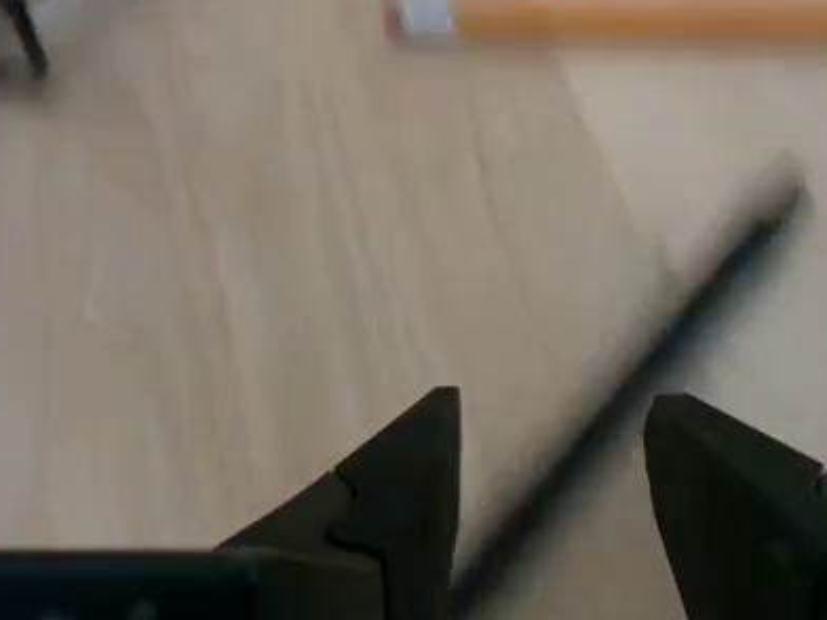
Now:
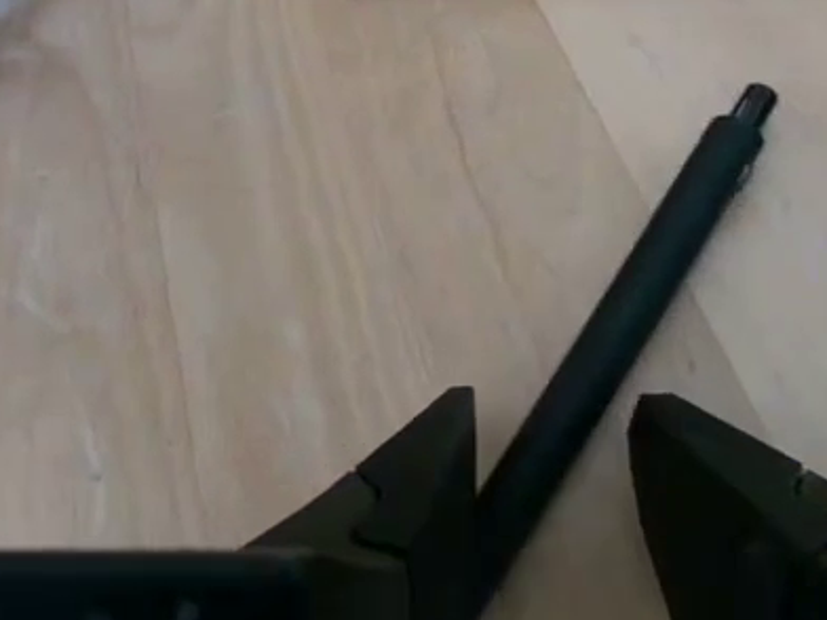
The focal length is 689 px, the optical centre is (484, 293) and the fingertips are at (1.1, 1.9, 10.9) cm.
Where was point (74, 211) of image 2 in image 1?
[137, 231]
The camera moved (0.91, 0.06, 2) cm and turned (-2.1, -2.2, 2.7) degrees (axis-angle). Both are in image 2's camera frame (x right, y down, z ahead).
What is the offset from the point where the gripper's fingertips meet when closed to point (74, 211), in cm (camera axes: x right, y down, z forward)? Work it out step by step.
Same point in image 1: (137, 231)
Lens distortion: small
Corrected for the turn = (137, 231) rotated by (2.1, 2.2, -2.7) degrees = (165, 222)
Shift in x = 165 - 74 = 91 px
Pixels from centre = 165 - 484 = -319 px
Depth = (focal length · move right - pixels from centre · move ahead) / shift = (689 · 0.91 - (-319) · 2) / 91 = (626.99 - (-638)) / 91 = 1264.99 / 91 = 13.9 cm
Right of the camera = (x - centre x) · depth / focal length = (74 - 484) · 13.9 / 689 = -8.3 cm
Down from the camera = (y - centre y) · depth / focal length = (211 - 293) · 13.9 / 689 = -1.7 cm
Offset = (right, down, depth) - fingertips = (-8.3, -1.7, 13.9) - (1.1, 1.9, 10.9) = (-9.4, -3.6, 3.0) cm
Is that point where the fingertips would close? no
